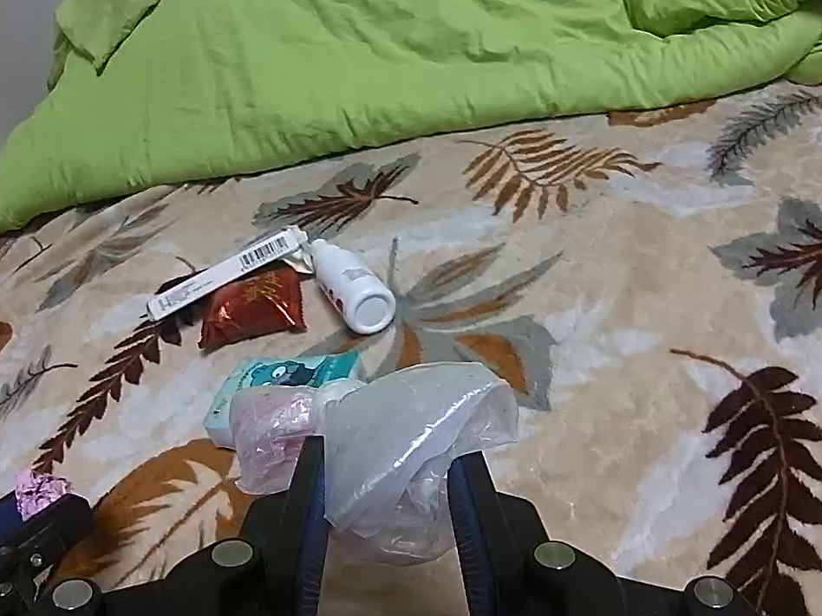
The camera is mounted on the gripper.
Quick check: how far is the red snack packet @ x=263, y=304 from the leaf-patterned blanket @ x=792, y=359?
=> About 29.5 cm apart.
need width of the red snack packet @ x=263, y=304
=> Around 3.8 cm across.
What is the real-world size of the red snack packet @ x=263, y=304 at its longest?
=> Looks like 6.4 cm.
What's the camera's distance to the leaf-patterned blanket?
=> Looks like 20.0 cm.
